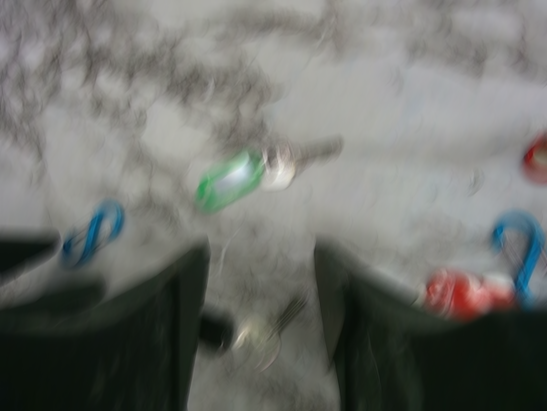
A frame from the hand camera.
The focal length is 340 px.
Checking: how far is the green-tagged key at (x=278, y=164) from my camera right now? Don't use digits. Nine inches
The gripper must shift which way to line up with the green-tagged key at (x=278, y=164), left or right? Right
